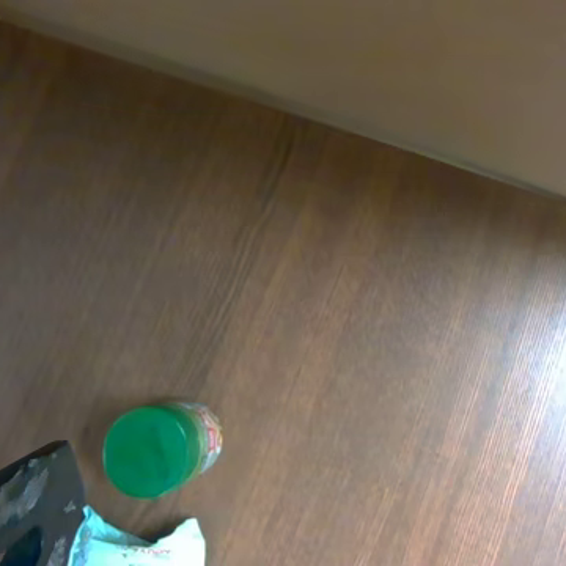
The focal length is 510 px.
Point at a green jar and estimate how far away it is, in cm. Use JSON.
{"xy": [165, 437], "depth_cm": 37.3}
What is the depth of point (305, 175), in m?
0.486
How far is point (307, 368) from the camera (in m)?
0.458
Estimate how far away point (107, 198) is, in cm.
49.8
